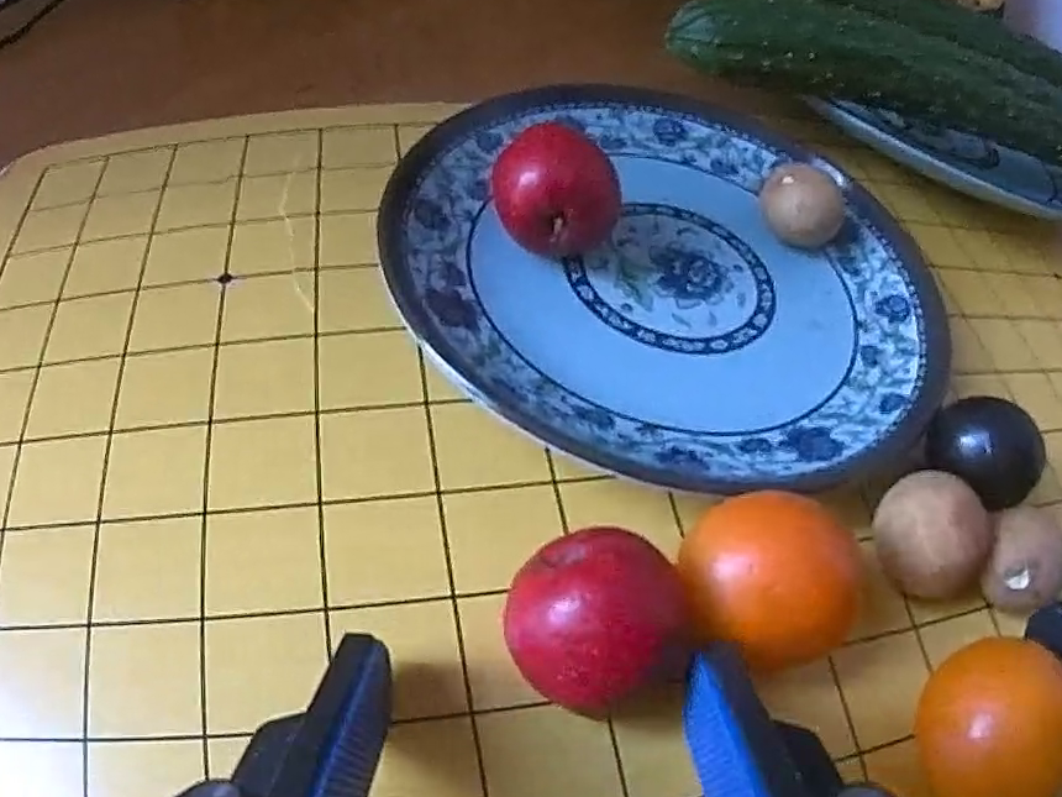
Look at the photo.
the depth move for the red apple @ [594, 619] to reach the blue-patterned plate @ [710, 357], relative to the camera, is farther
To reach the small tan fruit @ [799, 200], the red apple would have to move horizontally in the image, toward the right.
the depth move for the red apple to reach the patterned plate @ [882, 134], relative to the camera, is farther
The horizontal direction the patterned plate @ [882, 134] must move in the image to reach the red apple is left.
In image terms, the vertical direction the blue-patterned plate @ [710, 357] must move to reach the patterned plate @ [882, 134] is up.
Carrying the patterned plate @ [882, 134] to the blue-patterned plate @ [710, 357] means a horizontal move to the left in the frame.
